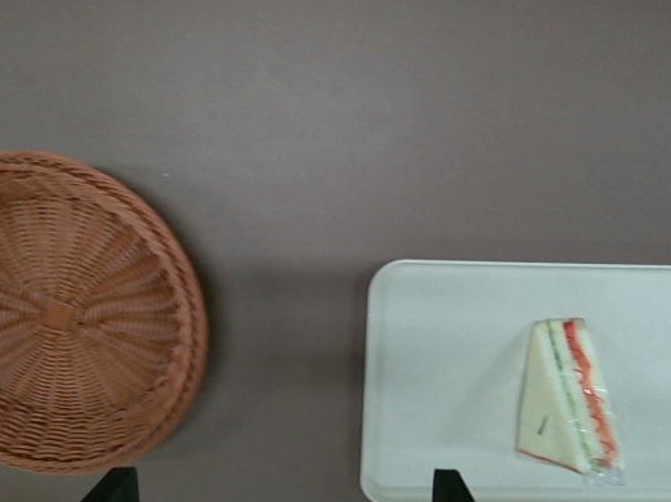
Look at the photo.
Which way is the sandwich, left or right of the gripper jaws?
right

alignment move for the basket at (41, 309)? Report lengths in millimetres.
259 left, 6 up

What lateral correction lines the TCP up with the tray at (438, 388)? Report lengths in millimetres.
128 right

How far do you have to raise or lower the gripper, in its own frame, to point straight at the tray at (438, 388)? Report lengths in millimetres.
78 down

